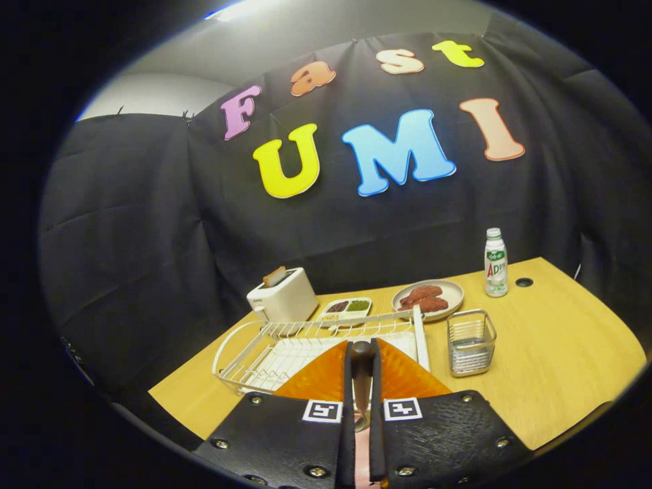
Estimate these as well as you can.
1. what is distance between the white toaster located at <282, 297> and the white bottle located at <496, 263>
0.554 meters
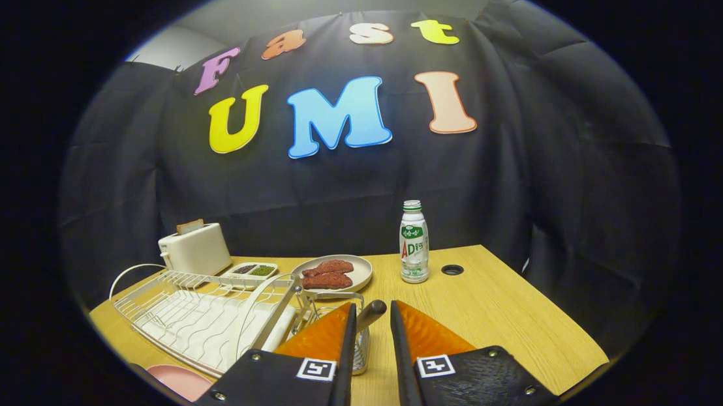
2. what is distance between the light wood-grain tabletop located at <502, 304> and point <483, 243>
0.366 meters
